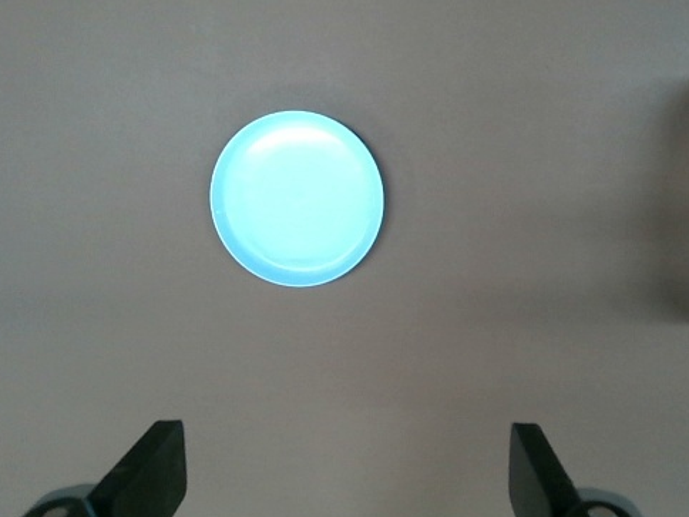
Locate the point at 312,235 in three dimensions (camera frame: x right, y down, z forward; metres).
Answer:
(-0.034, -0.025, 0.604)

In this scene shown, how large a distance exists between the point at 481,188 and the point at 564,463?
32.9 centimetres

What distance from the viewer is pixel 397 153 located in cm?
58.0

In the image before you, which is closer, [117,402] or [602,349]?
[602,349]

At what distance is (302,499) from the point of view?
673 mm

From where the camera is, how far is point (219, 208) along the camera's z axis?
604 millimetres

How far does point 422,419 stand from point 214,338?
0.256 m

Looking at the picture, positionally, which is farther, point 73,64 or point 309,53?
point 73,64

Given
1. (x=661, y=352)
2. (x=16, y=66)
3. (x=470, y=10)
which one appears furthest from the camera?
(x=16, y=66)

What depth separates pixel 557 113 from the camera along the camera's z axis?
54.8cm

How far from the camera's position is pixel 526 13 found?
1.752 feet

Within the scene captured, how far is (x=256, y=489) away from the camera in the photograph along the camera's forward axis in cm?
67.9

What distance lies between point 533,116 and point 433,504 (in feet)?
1.499

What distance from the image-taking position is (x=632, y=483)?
61.1cm

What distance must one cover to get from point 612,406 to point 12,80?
0.756 meters

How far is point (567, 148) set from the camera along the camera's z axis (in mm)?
553

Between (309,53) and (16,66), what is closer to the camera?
(309,53)

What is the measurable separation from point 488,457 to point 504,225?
0.884 ft

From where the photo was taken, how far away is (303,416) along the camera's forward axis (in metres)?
0.652

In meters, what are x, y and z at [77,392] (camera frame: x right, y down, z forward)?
(-0.320, 0.161, 0.687)

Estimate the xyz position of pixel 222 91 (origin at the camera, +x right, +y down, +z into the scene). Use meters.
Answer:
(-0.129, -0.178, 0.593)

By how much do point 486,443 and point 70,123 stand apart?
0.589 metres

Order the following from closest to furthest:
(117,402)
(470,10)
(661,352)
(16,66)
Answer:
1. (470,10)
2. (661,352)
3. (16,66)
4. (117,402)
